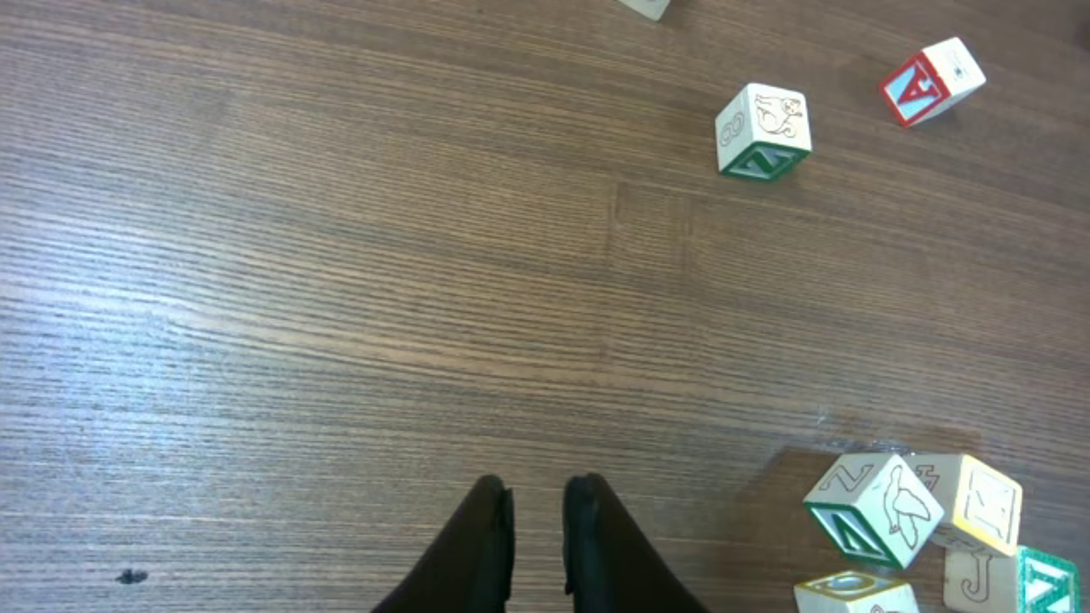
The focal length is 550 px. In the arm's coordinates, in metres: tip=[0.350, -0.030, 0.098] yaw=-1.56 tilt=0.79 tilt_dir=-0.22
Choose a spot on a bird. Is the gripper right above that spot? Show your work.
Bird: pixel (906, 509)
Spot straight below the gripper: (471, 493)
Error right in the image: about 0.159 m
Error up in the image: about -0.005 m
Image right, in the arm's axes = (cos(yaw), sin(yaw)) = (cos(-1.56), sin(-1.56)) = (0.011, -1.000)
Image up, in the arm's axes = (-sin(yaw), cos(yaw)) = (1.000, 0.011)
Move = error right * image right + error up * image up = 0.159 * (0.011, -1.000) + (-0.005) * (1.000, 0.011) = (-0.003, -0.159) m
Goal = tip + move = (0.350, -0.030) + (-0.003, -0.159) = (0.347, -0.189) m
Length of the move = sqrt((-0.003)^2 + (-0.159)^2) = 0.159 m
Lined up (within 0.02 m)? 0.159 >= 0.02, so no
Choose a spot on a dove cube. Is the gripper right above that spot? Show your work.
Dove cube: pixel (872, 504)
Spot straight below the gripper: (471, 493)
Error right in the image: about 0.144 m
Error up in the image: about -0.003 m
Image right, in the arm's axes = (cos(yaw), sin(yaw)) = (cos(-1.56), sin(-1.56)) = (0.011, -1.000)
Image up, in the arm's axes = (-sin(yaw), cos(yaw)) = (1.000, 0.011)
Move = error right * image right + error up * image up = 0.144 * (0.011, -1.000) + (-0.003) * (1.000, 0.011) = (-0.001, -0.144) m
Goal = tip + move = (0.350, -0.030) + (-0.001, -0.144) = (0.349, -0.174) m
Length of the move = sqrt((-0.001)^2 + (-0.144)^2) = 0.144 m
Lined up (within 0.02 m)? 0.144 >= 0.02, so no
